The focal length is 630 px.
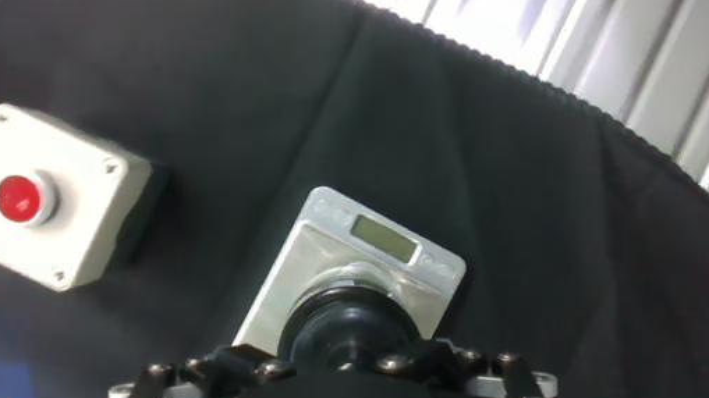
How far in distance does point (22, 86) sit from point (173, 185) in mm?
118

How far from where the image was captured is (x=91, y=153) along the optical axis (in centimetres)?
32.2

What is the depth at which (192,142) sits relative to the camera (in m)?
0.406

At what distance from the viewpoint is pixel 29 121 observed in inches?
12.71

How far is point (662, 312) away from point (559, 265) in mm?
69

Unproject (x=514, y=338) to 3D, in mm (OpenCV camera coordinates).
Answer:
(101, 88, 402)

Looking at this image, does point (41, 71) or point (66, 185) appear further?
point (41, 71)

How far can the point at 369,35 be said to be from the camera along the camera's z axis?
1.319 feet

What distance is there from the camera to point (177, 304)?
0.406 m

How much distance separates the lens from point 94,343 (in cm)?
40.7

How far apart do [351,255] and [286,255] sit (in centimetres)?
4.1

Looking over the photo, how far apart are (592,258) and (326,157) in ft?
0.587

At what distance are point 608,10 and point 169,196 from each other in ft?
1.002

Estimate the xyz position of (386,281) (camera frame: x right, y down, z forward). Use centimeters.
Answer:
(2.0, 5.1, 39.1)

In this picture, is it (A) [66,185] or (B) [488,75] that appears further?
(B) [488,75]

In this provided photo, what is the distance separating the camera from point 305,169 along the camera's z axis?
404mm

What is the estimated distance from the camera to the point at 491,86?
0.401 meters

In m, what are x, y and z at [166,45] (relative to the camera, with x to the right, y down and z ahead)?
(-0.122, -0.100, 0.405)

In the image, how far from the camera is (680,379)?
400 mm

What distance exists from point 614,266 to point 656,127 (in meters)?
0.092
